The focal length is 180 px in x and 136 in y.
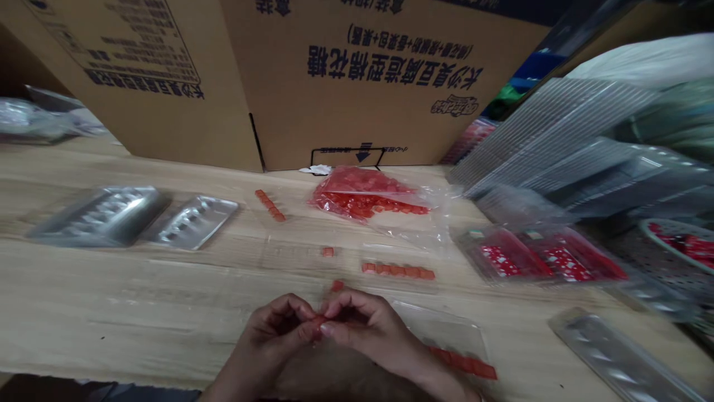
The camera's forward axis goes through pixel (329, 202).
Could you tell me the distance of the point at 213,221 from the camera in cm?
37.4

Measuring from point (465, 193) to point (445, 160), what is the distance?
0.817 ft

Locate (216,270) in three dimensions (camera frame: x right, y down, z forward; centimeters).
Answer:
(-19.6, 15.7, 30.6)

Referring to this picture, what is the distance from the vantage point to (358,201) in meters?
0.421

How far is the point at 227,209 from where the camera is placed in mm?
401

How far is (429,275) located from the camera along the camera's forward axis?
334 mm

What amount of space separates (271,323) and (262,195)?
0.324 metres

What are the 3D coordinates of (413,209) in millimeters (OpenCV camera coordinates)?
(223, 26, 471)

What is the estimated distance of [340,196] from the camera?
41.7cm

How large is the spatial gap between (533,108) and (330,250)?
0.607 m

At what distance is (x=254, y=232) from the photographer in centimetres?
37.6

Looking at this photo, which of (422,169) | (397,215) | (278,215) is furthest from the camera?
(422,169)

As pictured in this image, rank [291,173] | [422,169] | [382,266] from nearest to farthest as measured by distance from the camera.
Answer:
[382,266]
[291,173]
[422,169]

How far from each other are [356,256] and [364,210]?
0.150 meters

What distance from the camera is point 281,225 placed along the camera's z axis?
0.395 m

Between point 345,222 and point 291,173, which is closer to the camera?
point 345,222

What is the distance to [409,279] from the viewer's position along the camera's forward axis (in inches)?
12.98

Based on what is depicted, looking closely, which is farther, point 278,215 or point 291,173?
point 291,173

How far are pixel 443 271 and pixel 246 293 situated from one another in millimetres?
369

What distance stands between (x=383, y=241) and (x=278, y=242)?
0.221 meters

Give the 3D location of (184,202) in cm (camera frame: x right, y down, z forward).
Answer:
(-32.9, 0.1, 40.2)

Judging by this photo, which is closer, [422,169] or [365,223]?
[365,223]

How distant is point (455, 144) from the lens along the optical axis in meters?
0.622
